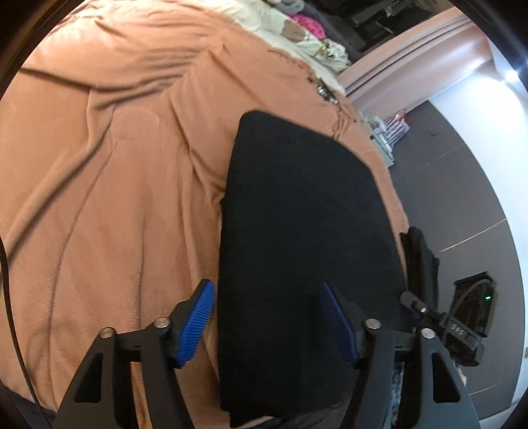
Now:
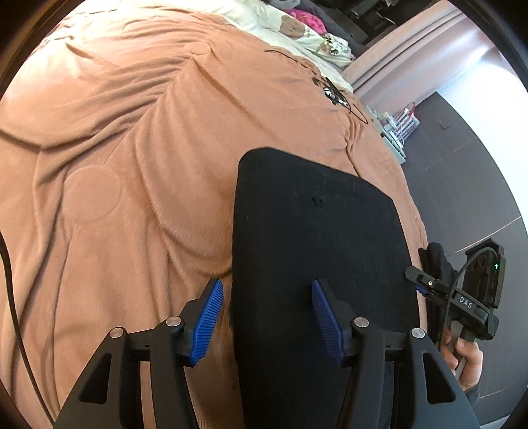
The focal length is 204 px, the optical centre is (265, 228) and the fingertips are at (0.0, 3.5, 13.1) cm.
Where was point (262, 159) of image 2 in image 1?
[260, 121]
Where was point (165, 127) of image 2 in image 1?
[191, 94]
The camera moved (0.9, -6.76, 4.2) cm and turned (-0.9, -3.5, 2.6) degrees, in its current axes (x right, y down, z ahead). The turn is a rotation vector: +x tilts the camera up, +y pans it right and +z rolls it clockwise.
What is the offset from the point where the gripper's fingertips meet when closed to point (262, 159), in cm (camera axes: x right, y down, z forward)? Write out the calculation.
In image 1: (260, 121)
Lens distortion: too large to triangulate
Estimated depth ≈ 16.0 cm
Right of the camera ≈ -0.2 cm
Down from the camera ≈ -5.6 cm
From the fingertips = (right, down, depth) − fingertips = (-0.2, -5.6, 16.0) − (0.0, 3.5, 13.1) = (-0.2, -9.1, 2.9) cm
If I closed now, would that point be between the fingertips? no
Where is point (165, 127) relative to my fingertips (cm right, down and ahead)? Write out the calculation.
In image 1: (191, 94)
Lens distortion: too large to triangulate
Estimated depth ≈ 15.5 cm
Right of the camera ≈ -9.2 cm
Down from the camera ≈ -9.4 cm
From the fingertips = (right, down, depth) − fingertips = (-9.2, -9.4, 15.5) − (0.0, 3.5, 13.1) = (-9.2, -12.9, 2.4) cm
If I closed now, would that point be between the fingertips? no
